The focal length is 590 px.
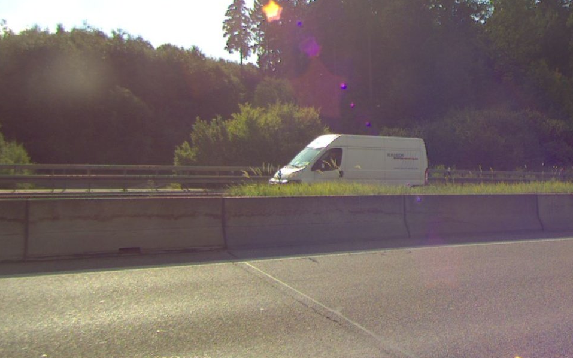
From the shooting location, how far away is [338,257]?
905 centimetres

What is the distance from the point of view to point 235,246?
9958 millimetres

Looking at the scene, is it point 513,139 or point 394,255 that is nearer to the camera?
point 394,255

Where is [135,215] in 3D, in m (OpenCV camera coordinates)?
(-2.26, 0.53, 9.66)

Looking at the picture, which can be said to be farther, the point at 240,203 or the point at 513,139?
the point at 513,139

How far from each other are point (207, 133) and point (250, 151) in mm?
2429

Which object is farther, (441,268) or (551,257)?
(551,257)

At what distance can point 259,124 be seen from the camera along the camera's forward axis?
35245 mm

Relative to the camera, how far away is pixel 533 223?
12361 millimetres

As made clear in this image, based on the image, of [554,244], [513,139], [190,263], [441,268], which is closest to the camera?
[441,268]

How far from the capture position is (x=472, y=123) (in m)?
54.0

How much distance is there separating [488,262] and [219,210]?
174 inches

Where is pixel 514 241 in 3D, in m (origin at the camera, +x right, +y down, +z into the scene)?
(4.27, 1.15, 10.59)

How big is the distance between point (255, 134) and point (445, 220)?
2277 centimetres

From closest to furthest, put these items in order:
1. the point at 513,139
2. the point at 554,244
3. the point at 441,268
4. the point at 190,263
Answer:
1. the point at 441,268
2. the point at 190,263
3. the point at 554,244
4. the point at 513,139

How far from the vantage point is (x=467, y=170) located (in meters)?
21.0

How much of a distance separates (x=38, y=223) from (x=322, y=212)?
4393 mm

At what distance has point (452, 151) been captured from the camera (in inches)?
821

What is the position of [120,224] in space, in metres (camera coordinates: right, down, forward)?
(-2.44, 0.65, 9.59)

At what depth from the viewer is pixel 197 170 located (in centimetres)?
3203

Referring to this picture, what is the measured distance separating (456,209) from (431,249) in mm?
2519

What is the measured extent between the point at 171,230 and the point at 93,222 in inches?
44.1

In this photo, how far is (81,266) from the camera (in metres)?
8.69
